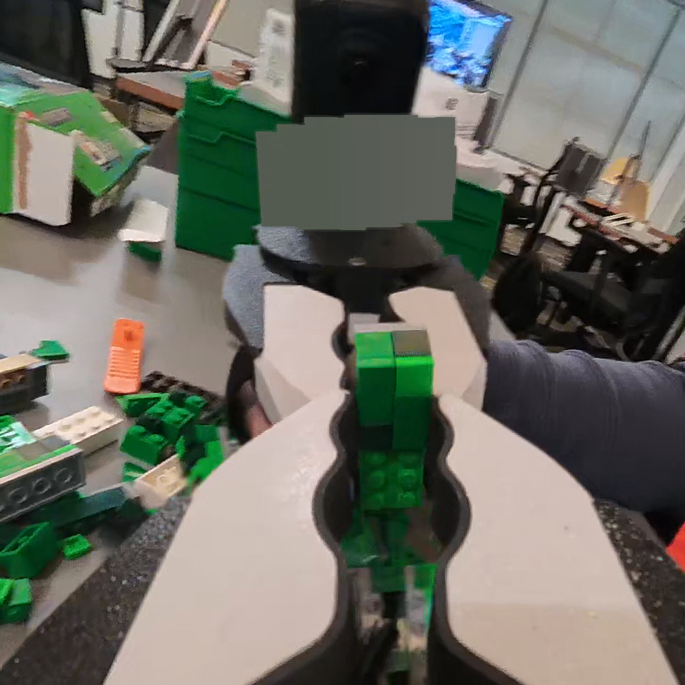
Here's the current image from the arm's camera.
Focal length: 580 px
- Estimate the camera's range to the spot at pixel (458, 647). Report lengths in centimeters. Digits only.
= 6.4
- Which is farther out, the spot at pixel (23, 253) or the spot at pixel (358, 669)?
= spot at pixel (23, 253)
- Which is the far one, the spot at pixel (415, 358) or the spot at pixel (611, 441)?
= spot at pixel (611, 441)
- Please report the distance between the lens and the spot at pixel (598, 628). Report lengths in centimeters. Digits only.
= 6.5
